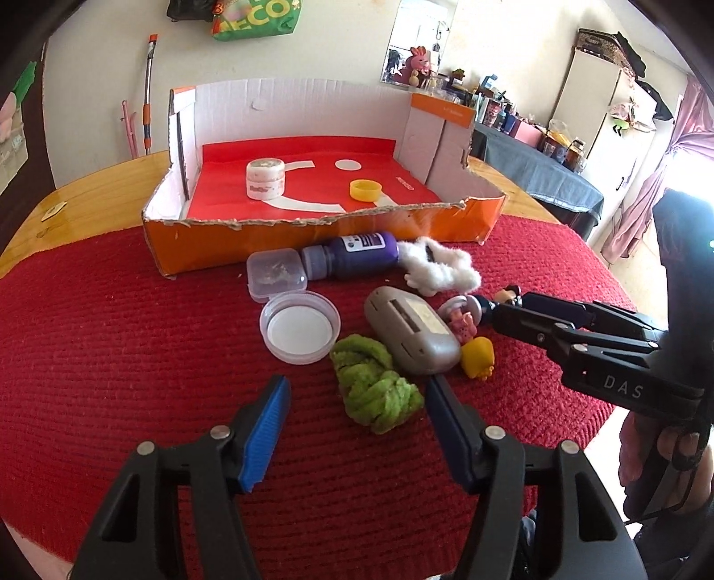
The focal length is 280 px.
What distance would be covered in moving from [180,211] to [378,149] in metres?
0.266

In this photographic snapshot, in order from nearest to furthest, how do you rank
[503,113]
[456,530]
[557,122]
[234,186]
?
1. [456,530]
2. [234,186]
3. [503,113]
4. [557,122]

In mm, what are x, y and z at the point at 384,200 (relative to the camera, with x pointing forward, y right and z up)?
(249, 26, 105)

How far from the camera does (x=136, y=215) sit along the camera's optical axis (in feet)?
0.640

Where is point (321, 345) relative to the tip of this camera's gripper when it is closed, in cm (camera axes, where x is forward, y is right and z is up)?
(0.6, -1.8, 1.7)

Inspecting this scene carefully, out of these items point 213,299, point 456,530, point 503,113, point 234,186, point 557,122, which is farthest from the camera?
point 557,122

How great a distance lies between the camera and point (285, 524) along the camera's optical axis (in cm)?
8.2

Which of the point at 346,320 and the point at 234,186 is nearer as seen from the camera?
the point at 346,320

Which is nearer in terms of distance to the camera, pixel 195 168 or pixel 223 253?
pixel 223 253

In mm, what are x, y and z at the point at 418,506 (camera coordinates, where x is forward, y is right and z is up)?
(95, 27, -86)

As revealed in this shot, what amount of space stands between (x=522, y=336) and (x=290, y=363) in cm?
12.9

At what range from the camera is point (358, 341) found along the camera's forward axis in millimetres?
116

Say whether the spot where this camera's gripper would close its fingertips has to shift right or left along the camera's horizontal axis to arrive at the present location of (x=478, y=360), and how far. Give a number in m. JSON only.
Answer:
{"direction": "right", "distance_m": 0.064}

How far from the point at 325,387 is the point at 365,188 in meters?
0.205

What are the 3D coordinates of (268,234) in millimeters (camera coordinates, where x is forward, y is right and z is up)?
(144, -50, 42)

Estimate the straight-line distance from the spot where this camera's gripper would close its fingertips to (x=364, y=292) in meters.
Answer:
0.060

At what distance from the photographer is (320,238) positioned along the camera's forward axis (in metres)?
0.161

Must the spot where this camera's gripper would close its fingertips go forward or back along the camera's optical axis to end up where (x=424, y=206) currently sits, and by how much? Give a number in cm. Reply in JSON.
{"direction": "forward", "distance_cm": 2.4}

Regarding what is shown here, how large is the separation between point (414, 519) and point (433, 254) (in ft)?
0.567

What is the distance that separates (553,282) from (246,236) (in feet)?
0.913

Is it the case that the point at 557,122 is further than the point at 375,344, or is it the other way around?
the point at 557,122

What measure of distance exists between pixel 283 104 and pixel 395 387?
0.326 meters

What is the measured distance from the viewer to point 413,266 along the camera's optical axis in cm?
17.2

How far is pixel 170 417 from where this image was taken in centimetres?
9.9

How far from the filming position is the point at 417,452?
112 mm

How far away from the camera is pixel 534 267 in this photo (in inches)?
9.34

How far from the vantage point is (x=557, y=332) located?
11.2 cm
